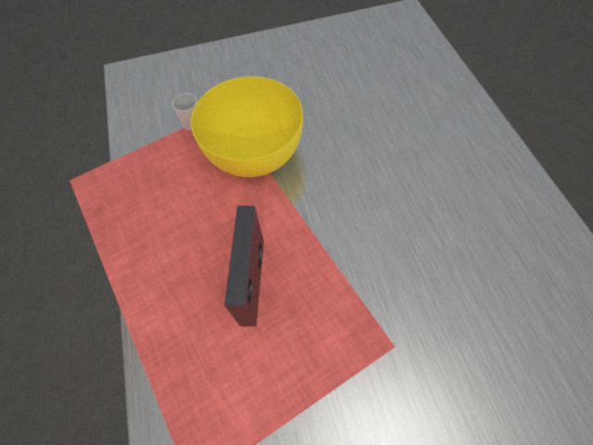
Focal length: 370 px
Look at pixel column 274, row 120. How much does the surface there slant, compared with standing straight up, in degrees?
40 deg
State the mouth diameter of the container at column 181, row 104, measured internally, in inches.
1.5 in
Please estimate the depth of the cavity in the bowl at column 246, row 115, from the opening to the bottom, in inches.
2.9 in
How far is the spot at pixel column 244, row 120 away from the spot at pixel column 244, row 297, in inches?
13.8 in
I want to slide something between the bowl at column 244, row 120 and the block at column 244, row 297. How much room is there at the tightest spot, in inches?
3.3 in
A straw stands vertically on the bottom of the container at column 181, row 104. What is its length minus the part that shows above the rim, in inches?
1.8 in
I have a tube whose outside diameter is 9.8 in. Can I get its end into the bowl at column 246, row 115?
No
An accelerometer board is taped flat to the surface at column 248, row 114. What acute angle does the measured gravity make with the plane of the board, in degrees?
38 deg
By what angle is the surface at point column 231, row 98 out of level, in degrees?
77 deg
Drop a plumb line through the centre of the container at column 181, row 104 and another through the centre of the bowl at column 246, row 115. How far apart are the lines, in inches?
5.1 in
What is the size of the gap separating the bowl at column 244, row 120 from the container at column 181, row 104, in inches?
1.1 in
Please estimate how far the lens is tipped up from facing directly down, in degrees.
28 deg
